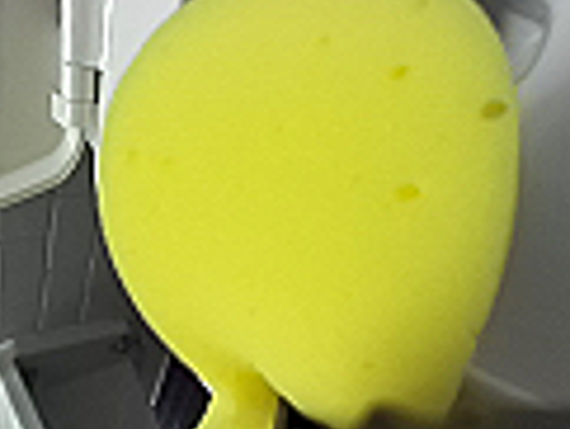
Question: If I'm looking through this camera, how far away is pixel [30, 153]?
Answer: around 10 in

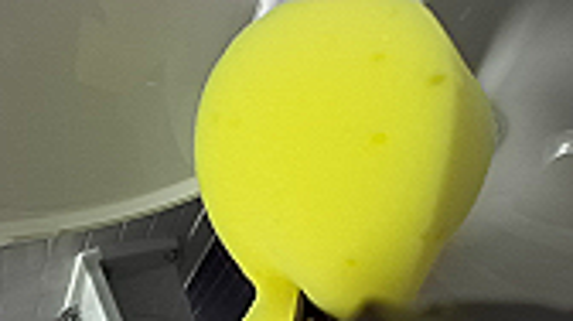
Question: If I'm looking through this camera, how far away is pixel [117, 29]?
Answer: around 9 in

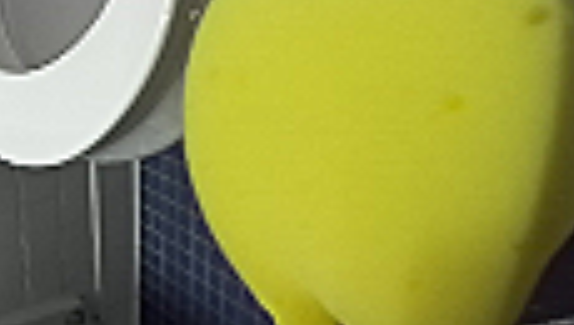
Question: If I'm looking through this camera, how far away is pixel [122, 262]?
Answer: around 46 in

